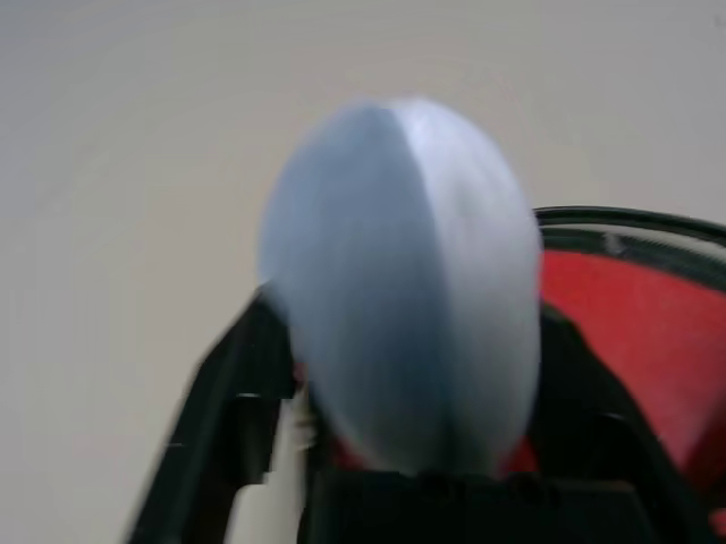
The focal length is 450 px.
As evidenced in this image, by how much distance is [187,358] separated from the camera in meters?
0.200

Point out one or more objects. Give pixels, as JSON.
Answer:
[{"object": "white fluffy ball", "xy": [398, 272]}]
